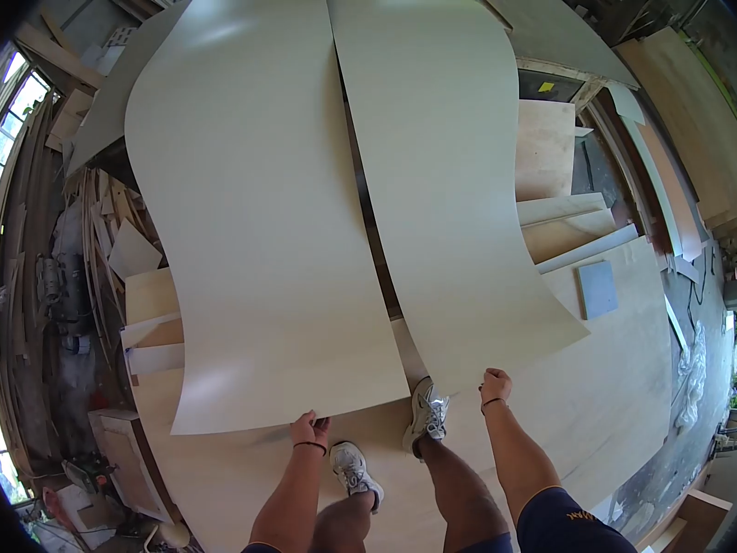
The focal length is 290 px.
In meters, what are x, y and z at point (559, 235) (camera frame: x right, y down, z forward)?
(0.788, -0.169, 0.973)

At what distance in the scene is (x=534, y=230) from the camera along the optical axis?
99.6 cm

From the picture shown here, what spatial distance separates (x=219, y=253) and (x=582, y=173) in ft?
6.748

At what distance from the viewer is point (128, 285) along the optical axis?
103.0cm

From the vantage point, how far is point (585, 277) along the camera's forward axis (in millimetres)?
836

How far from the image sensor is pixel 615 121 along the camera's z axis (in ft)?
4.150

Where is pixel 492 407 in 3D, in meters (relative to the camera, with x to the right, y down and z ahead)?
(0.245, 0.265, 0.488)

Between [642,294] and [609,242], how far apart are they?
0.310 m

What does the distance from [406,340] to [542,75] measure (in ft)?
3.865

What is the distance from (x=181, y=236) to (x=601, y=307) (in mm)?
1506

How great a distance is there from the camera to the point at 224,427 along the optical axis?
60.1cm

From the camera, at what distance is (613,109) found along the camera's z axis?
124.6cm

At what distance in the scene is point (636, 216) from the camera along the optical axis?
1294 mm

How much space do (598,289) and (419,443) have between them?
864 millimetres

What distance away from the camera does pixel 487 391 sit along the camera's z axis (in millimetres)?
537

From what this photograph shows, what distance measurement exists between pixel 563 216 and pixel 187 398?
1.614 metres

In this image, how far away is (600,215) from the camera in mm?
1017

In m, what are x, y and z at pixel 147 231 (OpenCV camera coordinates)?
(-1.255, -0.249, 1.234)
